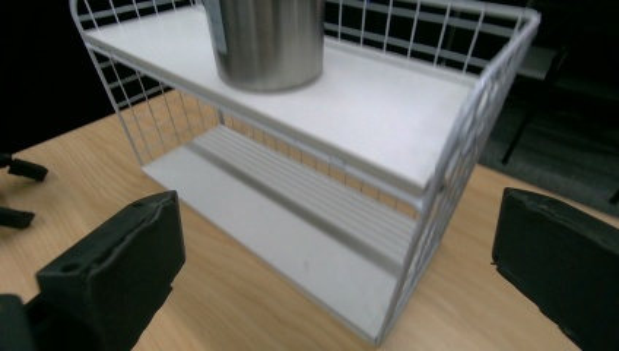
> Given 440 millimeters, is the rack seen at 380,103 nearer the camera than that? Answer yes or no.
yes
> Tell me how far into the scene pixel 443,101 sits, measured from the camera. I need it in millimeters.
about 230 millimeters
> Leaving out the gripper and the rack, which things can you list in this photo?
There is a silvery metal container, a light wood-look surface and some black pieces at the left edge.
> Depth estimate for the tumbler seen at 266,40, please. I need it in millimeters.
about 210 millimeters
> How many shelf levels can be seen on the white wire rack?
There are two shelf levels in view.
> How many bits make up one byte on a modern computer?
Eight bits
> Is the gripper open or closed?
It is open.
